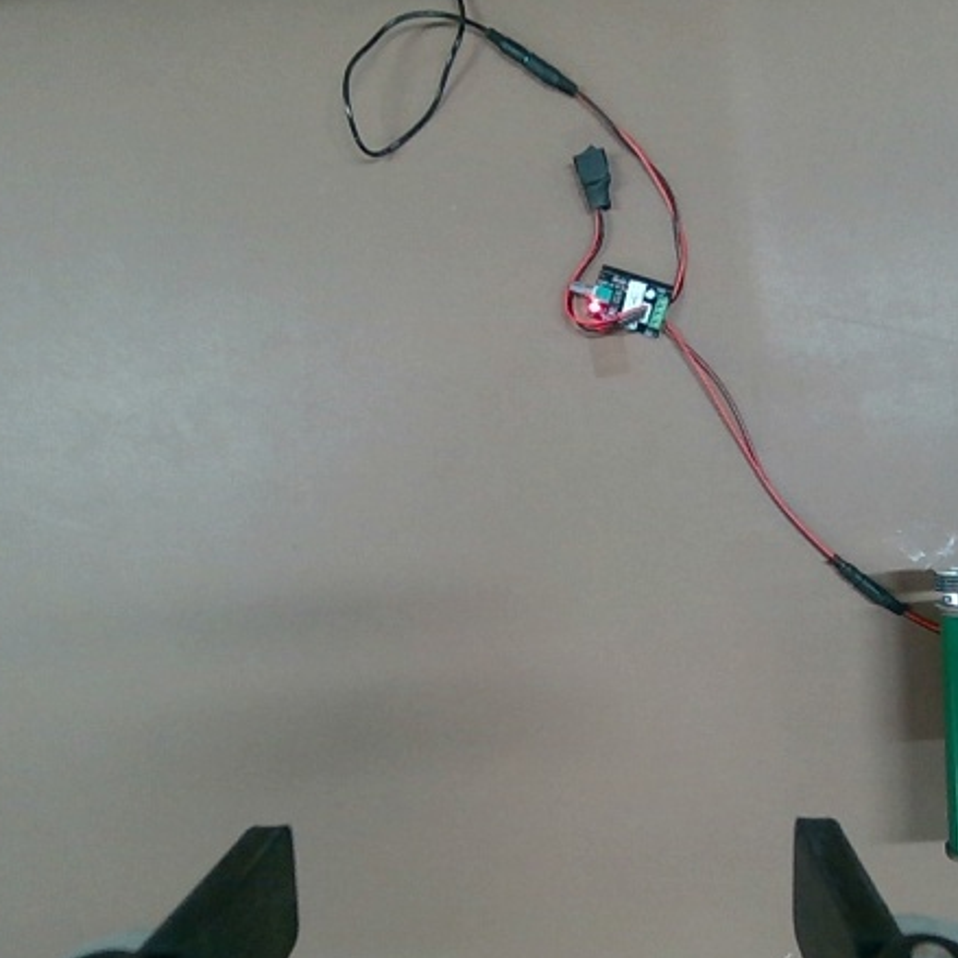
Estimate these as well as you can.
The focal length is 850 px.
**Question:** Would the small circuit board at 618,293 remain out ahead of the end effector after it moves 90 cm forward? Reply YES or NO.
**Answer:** NO

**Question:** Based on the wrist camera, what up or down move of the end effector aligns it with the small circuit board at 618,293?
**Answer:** up 17.7 cm

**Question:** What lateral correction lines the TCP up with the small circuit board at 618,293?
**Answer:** right 2.0 cm

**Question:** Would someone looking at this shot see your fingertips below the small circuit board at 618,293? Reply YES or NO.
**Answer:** YES

